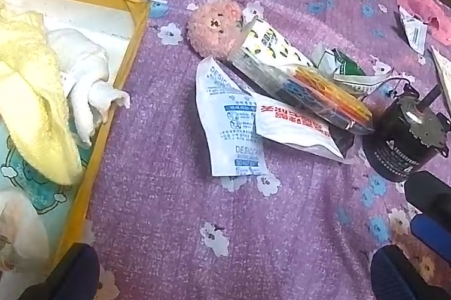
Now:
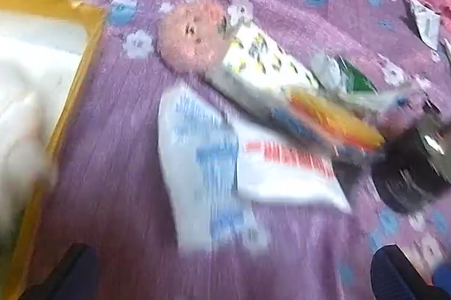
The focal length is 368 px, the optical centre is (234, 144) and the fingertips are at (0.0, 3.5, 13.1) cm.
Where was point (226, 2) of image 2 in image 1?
[242, 5]
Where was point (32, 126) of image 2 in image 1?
[105, 73]
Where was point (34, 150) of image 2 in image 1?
[110, 86]
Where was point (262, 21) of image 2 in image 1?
[271, 21]
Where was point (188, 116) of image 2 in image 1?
[217, 81]
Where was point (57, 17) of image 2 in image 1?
[107, 5]
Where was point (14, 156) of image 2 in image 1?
[96, 87]
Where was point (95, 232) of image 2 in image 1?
[140, 168]
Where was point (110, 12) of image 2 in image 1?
[150, 6]
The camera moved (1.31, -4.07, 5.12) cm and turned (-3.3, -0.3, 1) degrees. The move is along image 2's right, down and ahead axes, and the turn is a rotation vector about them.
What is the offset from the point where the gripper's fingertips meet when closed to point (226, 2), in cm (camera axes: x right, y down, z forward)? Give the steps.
In image 1: (242, 5)
Lens distortion: small
Corrected for the turn = (242, 5) rotated by (3.3, 0.3, -1) degrees = (241, -20)
Disparity in y = -20 - 2 = -22 px
Pixels from centre = -20 - 144 = -164 px
Depth = (focal length · move down - pixels from centre · move ahead) / disparity = (368 · (-4.07) - (-164) · 5.12) / (-22) = (-1497.76 - (-839.68)) / (-22) = -658.08 / (-22) = 29.9 cm
Right of the camera ≈ -0.7 cm
Down from the camera ≈ -12.2 cm
Offset = (right, down, depth) - fingertips = (-0.7, -12.2, 29.9) - (0.0, 3.5, 13.1) = (-0.7, -15.7, 16.8) cm
If I closed now, would that point be between the fingertips? no
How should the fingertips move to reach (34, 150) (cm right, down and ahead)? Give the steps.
In image 1: (110, 86)
Lens distortion: large, but it mostly cancels out here
Corrected for the turn = (110, 86) rotated by (3.3, 0.3, -1) degrees = (110, 66)
Disparity in y = 66 - 150 = -84 px
Pixels from centre = 66 - 144 = -78 px
Depth = (focal length · move down - pixels from centre · move ahead) / disparity = (368 · (-4.07) - (-78) · 5.12) / (-84) = (-1497.76 - (-399.36)) / (-84) = -1098.4 / (-84) = 13.1 cm
Right of the camera ≈ -7.9 cm
Down from the camera ≈ 0.2 cm
Offset = (right, down, depth) - fingertips = (-7.9, 0.2, 13.1) - (0.0, 3.5, 13.1) = (-7.9, -3.3, 0.0) cm
If I closed now, would that point be between the fingertips? no
